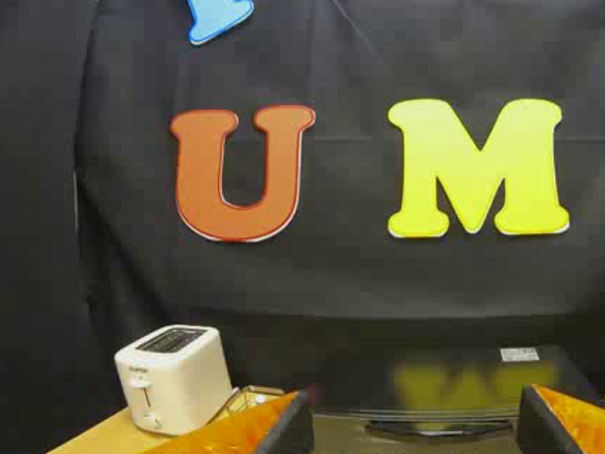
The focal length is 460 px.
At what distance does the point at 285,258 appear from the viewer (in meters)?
0.875

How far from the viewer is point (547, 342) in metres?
0.736

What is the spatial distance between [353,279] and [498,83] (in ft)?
1.700

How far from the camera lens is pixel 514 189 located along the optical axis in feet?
2.516

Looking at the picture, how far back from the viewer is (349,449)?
16.21 inches

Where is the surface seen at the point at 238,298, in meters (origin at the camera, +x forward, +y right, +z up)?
(0.897, -0.132, -0.160)

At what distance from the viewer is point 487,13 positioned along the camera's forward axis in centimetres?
78.0

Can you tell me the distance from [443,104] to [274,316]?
0.568m

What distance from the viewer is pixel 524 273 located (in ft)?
2.487

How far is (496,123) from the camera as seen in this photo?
77.5 centimetres

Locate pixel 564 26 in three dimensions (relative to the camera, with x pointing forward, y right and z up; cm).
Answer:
(73.2, 51.4, 47.4)

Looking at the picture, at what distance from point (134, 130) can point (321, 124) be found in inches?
16.87

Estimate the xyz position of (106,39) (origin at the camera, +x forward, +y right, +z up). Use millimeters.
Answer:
(966, -519, 498)

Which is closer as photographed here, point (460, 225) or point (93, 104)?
point (460, 225)

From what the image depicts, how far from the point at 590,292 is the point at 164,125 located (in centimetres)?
95.7

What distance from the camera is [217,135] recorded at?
0.919 m

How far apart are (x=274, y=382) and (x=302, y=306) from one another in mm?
196

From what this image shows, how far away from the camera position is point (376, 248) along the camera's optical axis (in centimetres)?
83.3

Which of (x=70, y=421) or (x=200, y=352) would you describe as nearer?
(x=200, y=352)

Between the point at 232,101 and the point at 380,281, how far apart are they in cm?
51.1
